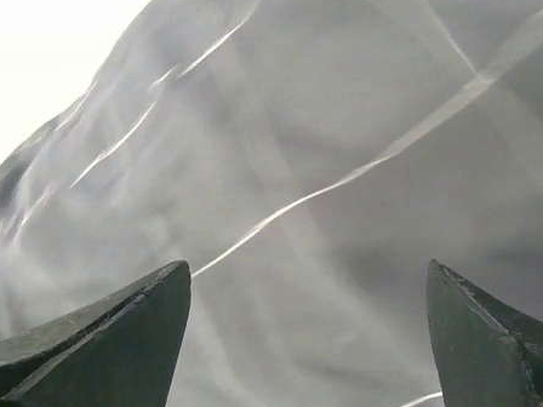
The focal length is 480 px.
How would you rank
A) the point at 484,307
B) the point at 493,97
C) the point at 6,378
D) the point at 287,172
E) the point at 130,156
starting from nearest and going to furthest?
the point at 6,378 → the point at 484,307 → the point at 493,97 → the point at 287,172 → the point at 130,156

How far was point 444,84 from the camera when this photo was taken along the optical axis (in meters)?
0.179

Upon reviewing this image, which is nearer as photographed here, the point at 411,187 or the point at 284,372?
the point at 411,187

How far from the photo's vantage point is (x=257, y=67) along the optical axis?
0.732ft

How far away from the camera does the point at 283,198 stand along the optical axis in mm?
218

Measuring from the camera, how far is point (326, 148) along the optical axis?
204 millimetres

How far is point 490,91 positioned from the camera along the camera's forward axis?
0.173 m

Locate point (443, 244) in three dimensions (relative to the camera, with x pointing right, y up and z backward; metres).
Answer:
(0.069, -0.016, -0.184)

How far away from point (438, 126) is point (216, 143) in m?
0.107

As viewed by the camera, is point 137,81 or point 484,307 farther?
point 137,81

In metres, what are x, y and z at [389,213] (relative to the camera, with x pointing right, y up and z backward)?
(0.049, -0.004, -0.193)

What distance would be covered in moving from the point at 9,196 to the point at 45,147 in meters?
0.050

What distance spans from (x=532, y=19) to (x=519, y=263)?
90mm

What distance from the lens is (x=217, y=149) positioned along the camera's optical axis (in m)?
0.236

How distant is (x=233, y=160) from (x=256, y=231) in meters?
0.036

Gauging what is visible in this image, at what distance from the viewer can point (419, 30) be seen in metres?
0.183

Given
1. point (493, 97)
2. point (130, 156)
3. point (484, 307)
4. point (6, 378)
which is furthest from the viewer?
point (130, 156)

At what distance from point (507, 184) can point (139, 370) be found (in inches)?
5.56

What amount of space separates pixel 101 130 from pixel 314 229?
0.494ft

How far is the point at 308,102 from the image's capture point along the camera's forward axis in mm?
208

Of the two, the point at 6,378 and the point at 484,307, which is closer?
the point at 6,378

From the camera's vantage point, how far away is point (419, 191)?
0.186 metres

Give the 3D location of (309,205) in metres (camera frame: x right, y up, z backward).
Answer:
(0.017, -0.001, -0.211)
